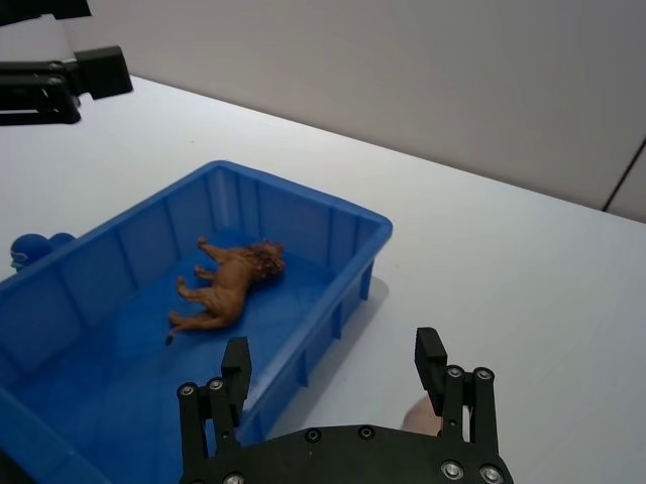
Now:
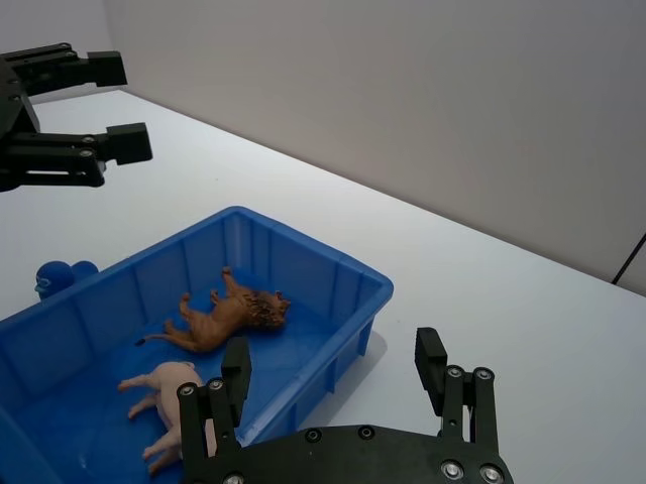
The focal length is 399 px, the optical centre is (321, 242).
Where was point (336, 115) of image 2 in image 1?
[312, 62]
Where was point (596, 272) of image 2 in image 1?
[586, 201]
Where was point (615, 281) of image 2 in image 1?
[605, 208]
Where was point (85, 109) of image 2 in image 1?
hidden
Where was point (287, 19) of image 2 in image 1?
out of view
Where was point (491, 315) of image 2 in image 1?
[488, 250]
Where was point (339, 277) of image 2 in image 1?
[335, 221]
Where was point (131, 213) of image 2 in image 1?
[106, 181]
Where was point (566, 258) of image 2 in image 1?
[557, 190]
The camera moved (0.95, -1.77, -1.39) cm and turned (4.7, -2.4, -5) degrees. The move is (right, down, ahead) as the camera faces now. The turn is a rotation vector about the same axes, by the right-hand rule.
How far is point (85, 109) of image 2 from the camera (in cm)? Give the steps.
Match in image 1: hidden, so can't triangulate
Depth by eye ~ 75.2 cm
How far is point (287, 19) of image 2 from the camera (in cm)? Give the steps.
Match in image 1: out of view, so can't triangulate
Depth by eye ~ 56.1 cm
